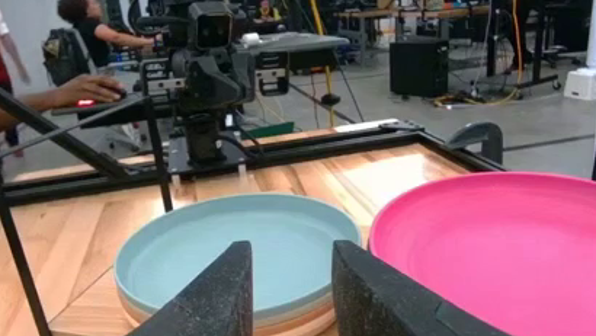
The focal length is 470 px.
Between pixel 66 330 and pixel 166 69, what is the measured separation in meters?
0.319

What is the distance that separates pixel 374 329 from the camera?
79mm

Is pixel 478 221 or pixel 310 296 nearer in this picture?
pixel 310 296

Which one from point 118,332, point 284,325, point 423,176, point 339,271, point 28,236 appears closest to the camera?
point 339,271

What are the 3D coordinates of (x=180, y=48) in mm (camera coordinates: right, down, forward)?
(-140, -142, 556)

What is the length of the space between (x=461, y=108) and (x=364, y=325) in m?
3.967

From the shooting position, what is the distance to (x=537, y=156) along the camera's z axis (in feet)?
9.149

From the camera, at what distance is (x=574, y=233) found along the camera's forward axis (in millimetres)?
332

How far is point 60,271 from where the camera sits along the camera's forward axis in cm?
48.5

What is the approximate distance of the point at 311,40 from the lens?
4.357ft

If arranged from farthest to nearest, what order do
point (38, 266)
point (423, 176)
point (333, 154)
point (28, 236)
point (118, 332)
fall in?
point (333, 154) → point (423, 176) → point (28, 236) → point (38, 266) → point (118, 332)

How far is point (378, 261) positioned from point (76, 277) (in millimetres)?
464

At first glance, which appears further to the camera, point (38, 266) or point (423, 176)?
point (423, 176)

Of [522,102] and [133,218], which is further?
[522,102]

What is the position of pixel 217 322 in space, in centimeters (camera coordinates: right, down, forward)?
(-1.2, 2.2, 6.7)

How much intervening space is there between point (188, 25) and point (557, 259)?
442 millimetres

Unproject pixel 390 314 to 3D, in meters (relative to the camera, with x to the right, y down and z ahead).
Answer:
(0.014, 0.022, 0.072)

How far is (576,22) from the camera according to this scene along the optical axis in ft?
13.902

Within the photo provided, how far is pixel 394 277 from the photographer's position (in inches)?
3.41

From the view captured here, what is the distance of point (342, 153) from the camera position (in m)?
0.785

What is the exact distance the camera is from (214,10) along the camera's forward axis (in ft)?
1.784

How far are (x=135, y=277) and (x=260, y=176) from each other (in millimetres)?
391

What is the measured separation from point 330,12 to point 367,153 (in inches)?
166.37
